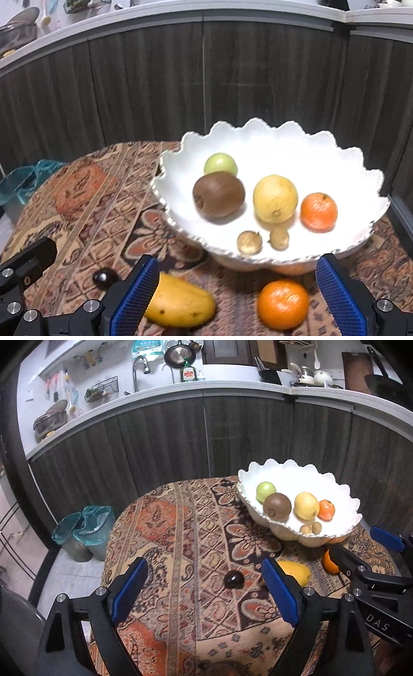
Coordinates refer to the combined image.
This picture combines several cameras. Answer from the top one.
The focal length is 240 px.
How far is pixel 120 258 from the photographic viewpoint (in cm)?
24.7

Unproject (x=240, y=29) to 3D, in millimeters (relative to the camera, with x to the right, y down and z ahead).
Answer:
(87, -415, 615)

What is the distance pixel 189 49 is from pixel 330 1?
0.787 m

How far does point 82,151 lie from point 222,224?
2.755 ft

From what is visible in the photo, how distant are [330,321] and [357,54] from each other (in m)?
0.655

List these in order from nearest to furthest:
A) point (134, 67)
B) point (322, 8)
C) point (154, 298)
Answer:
point (154, 298), point (322, 8), point (134, 67)

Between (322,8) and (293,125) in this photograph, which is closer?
(293,125)

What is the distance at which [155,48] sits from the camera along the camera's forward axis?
2.200 ft

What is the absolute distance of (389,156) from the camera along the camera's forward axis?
0.396 meters

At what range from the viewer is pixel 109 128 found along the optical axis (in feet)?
2.744

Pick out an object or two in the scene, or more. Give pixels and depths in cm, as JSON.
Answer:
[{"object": "orange", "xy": [283, 304], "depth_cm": 15.8}, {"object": "mango", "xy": [180, 305], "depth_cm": 16.7}]

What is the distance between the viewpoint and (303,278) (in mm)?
208

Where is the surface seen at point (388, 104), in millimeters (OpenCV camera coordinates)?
(386, -152, 395)

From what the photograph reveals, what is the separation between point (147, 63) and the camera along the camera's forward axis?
70.0 cm

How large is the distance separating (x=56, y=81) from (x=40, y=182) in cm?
44.2

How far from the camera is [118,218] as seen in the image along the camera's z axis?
0.994 ft

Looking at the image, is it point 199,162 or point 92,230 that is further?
point 199,162

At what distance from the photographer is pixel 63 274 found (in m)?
0.220
